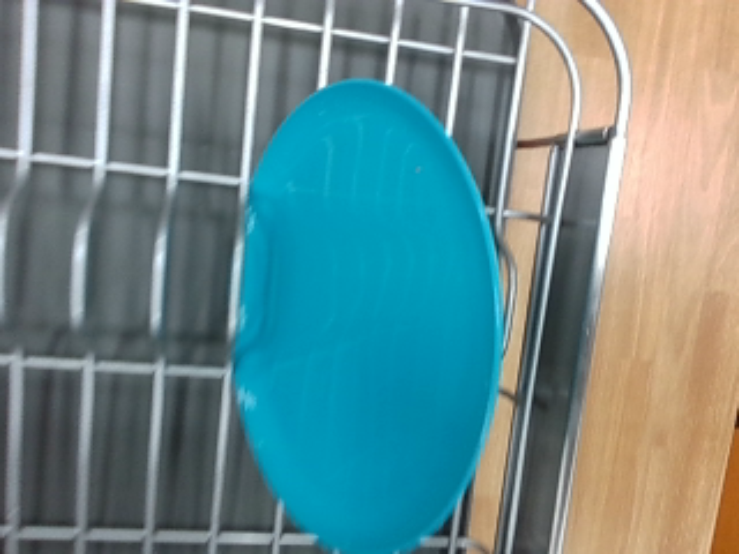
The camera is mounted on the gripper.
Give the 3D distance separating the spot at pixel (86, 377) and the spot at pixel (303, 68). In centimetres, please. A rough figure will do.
About 17 centimetres.
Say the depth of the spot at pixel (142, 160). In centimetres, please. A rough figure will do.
About 33 centimetres.
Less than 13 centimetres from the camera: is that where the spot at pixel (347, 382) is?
No.
